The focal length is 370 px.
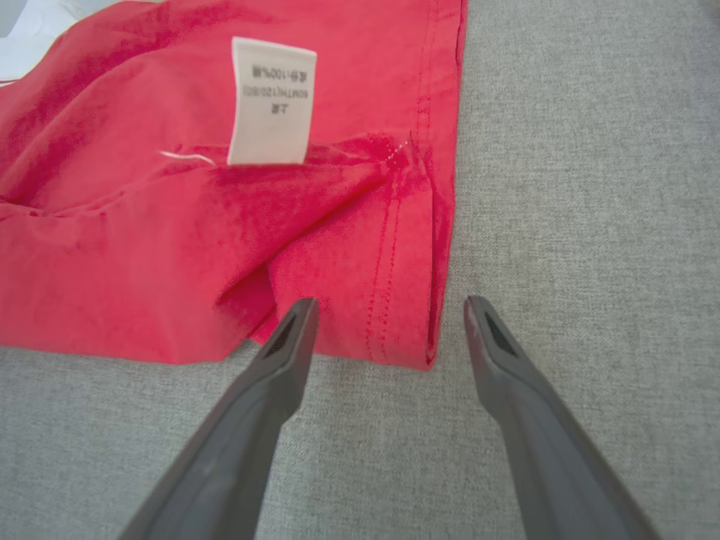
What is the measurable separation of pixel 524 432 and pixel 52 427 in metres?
0.186

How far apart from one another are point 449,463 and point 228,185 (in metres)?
0.106

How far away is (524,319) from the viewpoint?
0.117m

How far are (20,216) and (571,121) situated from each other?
0.244 m

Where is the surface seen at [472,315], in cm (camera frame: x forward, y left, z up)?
(9.4, -2.9, -1.2)

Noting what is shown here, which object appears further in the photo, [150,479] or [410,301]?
[150,479]

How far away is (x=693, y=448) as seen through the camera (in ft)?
0.302

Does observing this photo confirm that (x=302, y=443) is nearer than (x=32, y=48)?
Yes

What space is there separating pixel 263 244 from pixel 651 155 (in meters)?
0.141

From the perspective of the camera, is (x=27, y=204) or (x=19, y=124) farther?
(x=19, y=124)

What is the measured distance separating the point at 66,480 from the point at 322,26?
0.243 meters

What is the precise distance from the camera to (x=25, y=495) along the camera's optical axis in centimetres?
15.8

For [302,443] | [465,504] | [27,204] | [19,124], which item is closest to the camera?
[465,504]

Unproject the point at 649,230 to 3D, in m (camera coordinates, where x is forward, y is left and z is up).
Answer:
(0.114, -0.098, 0.013)

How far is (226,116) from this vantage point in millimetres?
183

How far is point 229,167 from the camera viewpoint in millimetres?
106

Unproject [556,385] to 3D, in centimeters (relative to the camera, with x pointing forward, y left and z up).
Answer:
(10.8, -6.1, -3.6)

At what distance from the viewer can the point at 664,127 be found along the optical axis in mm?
126

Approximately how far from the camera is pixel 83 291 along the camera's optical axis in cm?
15.9

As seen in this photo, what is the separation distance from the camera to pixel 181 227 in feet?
0.373

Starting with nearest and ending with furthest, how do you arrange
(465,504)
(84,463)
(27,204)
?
(465,504) < (84,463) < (27,204)

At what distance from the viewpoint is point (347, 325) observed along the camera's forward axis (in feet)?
0.381

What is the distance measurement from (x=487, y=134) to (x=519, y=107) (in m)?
0.019
